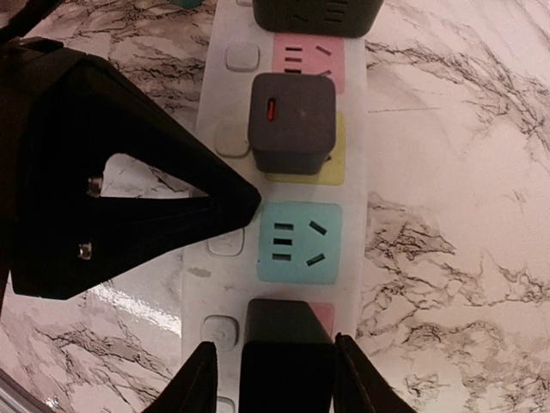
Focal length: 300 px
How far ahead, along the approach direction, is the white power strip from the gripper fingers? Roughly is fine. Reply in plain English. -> Roughly 3 cm ahead of the tips.
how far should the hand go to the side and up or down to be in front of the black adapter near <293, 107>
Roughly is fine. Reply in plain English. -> 1 cm right and 8 cm up, then it's aligned.
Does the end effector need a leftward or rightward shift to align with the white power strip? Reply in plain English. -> Left for the white power strip.
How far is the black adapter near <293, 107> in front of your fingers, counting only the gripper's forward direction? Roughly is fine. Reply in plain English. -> I'd say 3 cm.
